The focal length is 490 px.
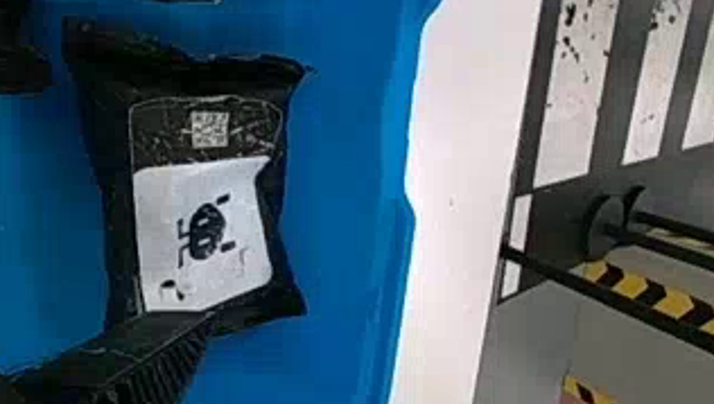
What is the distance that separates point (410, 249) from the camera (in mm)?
218

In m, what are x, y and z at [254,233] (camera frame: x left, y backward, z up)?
(0.046, -0.226, -0.014)

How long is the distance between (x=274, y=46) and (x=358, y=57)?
0.159 ft

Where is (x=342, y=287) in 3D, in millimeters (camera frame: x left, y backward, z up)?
(6, -231, -40)

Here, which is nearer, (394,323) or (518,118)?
(394,323)

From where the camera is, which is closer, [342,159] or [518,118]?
[342,159]

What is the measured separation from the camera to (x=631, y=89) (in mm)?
2065

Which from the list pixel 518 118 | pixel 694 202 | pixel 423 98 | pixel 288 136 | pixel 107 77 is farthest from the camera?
pixel 694 202

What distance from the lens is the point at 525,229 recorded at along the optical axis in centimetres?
186.5

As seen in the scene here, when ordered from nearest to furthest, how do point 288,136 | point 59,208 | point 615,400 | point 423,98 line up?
point 59,208 → point 288,136 → point 423,98 → point 615,400

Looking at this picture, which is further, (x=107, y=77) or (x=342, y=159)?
(x=342, y=159)

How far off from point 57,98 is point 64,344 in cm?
10.5

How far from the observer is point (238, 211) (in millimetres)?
216

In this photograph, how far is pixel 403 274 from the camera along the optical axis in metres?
0.220

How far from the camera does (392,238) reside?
0.214 metres

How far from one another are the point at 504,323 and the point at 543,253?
1.090ft

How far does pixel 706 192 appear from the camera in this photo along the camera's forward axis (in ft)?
10.299

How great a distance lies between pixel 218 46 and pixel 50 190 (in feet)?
0.290

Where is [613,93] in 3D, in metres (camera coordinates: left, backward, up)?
(-1.091, -1.971, 0.460)

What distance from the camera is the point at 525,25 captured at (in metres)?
0.340

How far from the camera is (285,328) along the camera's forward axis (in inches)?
10.23

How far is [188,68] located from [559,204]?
6.518 feet

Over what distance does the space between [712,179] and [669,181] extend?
816 millimetres
